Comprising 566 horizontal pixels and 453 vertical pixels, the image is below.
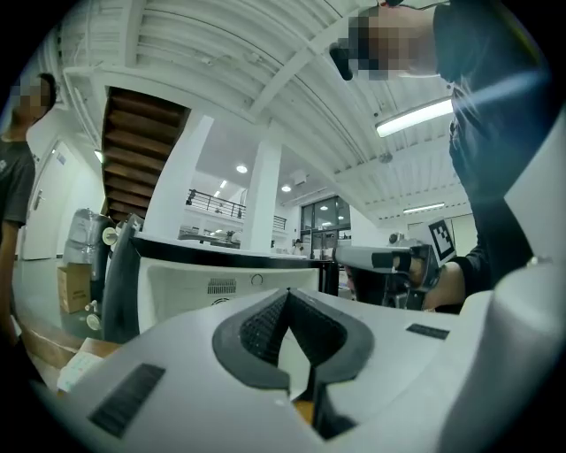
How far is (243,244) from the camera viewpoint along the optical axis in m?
1.197

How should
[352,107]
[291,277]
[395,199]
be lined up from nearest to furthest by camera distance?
[291,277], [352,107], [395,199]

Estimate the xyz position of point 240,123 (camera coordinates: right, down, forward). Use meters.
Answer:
(-0.505, -1.177, 1.294)

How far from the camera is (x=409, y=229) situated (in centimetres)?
378.5

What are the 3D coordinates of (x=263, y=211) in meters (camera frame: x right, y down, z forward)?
(-0.198, -0.125, 1.221)

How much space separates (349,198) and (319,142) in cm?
161.8

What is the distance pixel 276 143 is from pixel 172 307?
1725 millimetres

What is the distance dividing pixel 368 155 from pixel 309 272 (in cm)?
240.2

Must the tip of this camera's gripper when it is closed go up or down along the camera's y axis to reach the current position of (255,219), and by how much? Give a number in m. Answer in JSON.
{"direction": "up", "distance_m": 0.094}

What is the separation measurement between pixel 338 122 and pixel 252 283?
1994mm

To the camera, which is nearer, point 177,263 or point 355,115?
point 177,263

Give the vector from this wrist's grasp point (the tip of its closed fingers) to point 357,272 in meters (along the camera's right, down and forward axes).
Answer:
(0.082, 0.006, 0.036)

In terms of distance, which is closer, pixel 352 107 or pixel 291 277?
pixel 291 277

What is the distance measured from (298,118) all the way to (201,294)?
78.04 inches

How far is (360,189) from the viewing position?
2.965 meters

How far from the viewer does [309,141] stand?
179.9 centimetres

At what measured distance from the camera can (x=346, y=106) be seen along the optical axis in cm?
118.7

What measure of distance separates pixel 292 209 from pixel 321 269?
5491 mm

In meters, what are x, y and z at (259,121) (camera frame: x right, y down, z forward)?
(-0.306, -1.266, 1.388)

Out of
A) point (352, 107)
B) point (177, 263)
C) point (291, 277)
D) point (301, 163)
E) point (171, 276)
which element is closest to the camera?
point (177, 263)

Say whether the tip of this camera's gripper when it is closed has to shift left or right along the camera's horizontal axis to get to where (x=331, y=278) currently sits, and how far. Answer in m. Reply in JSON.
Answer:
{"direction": "right", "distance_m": 0.123}

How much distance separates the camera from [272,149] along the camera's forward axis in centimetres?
142.2

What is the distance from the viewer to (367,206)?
3.595 meters

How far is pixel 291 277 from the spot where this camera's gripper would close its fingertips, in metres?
0.314

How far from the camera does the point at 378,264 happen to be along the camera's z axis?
127 mm

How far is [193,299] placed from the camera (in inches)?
11.75
